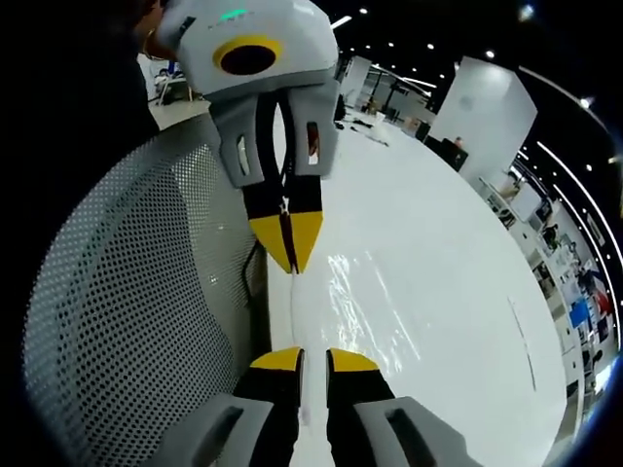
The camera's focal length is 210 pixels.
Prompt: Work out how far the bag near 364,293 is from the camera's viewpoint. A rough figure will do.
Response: Looks like 25cm.

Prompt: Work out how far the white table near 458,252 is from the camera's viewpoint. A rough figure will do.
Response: Looks like 39cm.

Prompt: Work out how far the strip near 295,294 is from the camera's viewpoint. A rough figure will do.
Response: Looks like 22cm.

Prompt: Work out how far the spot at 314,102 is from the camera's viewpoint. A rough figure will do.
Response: Looks like 9cm.

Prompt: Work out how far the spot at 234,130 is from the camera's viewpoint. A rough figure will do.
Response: Looks like 10cm.

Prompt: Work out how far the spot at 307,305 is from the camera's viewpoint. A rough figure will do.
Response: Looks like 22cm.

